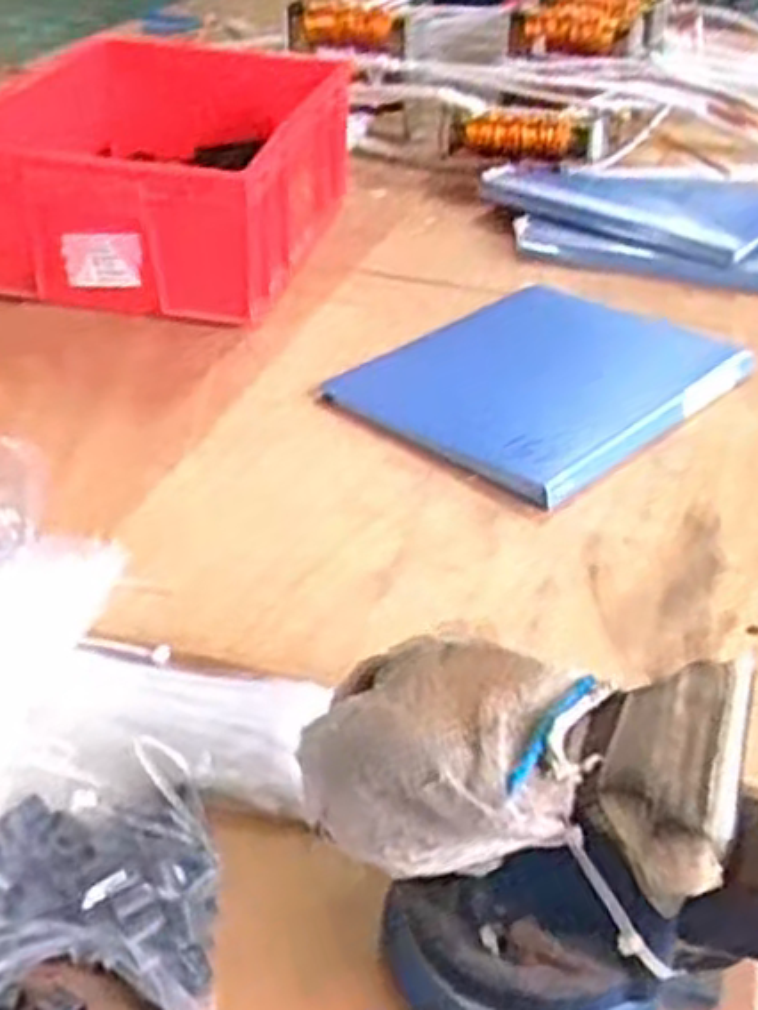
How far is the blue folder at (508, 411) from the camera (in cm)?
101.2
